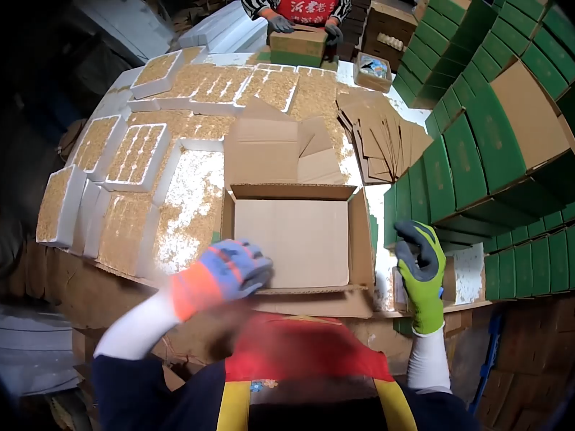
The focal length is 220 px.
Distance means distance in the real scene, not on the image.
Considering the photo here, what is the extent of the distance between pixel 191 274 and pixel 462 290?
889 millimetres

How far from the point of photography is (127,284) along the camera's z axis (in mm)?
1374

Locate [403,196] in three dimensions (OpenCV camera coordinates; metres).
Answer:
(0.331, -0.053, 0.566)

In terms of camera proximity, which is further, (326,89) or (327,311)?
(326,89)

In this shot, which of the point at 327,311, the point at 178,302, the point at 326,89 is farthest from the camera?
the point at 326,89

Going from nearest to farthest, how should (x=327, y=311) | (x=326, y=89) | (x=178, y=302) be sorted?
(x=178, y=302) < (x=327, y=311) < (x=326, y=89)

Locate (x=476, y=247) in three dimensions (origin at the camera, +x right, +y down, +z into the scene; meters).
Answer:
(0.770, 0.133, 0.649)

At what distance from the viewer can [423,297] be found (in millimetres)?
258

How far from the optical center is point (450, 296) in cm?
49.5

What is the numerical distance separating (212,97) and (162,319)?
2.263ft

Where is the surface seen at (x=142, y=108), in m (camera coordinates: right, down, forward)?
(-0.635, -0.460, 0.718)

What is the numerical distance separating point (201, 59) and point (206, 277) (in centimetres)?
118.6

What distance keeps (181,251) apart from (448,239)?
2.573ft

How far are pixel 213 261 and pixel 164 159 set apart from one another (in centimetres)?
54.4

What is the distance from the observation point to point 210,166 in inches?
28.78

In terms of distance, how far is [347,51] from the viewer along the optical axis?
1.635 meters

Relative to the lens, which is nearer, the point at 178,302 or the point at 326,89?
the point at 178,302

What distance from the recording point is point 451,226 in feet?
1.227

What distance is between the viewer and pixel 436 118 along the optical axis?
738 mm

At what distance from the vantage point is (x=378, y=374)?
7.75 inches

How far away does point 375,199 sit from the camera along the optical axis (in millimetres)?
717

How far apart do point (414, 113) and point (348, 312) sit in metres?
0.940
